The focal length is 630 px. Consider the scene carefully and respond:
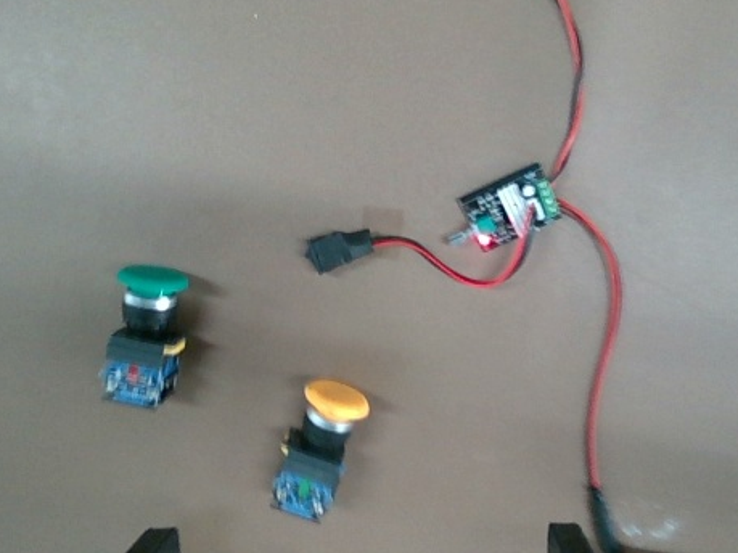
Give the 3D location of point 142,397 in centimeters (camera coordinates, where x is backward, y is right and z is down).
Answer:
(-36.6, -13.1, 7.1)

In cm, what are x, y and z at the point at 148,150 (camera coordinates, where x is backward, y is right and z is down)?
(-37.5, -12.8, -7.3)

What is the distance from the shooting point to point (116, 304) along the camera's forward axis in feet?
1.275

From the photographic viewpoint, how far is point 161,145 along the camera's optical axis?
0.374m

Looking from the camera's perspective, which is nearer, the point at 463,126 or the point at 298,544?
the point at 463,126

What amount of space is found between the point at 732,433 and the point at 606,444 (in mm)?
78

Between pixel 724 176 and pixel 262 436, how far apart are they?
31.9cm

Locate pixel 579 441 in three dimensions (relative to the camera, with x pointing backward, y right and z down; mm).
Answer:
(-376, 131, 103)

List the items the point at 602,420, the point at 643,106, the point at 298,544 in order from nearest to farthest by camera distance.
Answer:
the point at 643,106, the point at 602,420, the point at 298,544

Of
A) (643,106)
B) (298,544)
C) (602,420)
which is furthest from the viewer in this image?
(298,544)

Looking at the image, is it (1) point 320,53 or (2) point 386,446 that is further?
(2) point 386,446

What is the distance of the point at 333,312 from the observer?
0.379 meters

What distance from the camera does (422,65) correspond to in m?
0.357

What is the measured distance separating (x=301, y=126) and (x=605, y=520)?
0.305 metres

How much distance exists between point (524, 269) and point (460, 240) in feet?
0.140

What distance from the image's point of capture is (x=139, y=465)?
0.400m

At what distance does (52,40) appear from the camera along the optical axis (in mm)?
371

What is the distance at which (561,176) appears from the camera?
14.11 inches

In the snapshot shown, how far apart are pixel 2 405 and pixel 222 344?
148mm

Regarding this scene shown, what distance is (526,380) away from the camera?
37.5 centimetres

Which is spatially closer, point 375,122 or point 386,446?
point 375,122

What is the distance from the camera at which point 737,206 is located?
1.157ft

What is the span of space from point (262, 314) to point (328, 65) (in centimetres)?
15.1
